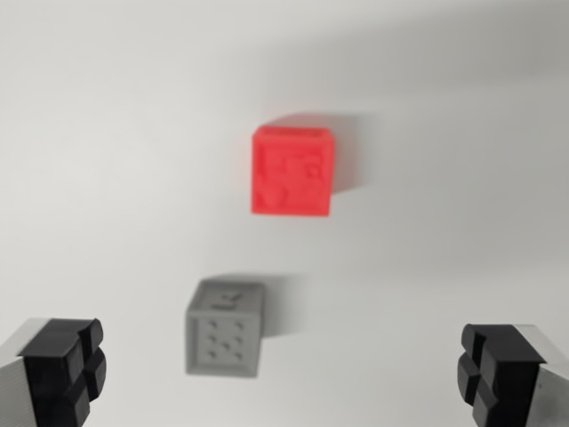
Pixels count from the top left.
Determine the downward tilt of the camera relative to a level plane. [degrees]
73
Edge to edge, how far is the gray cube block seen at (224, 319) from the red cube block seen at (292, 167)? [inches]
3.0
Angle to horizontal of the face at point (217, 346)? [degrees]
1
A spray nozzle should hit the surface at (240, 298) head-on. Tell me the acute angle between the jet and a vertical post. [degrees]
87
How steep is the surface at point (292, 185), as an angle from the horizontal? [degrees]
4
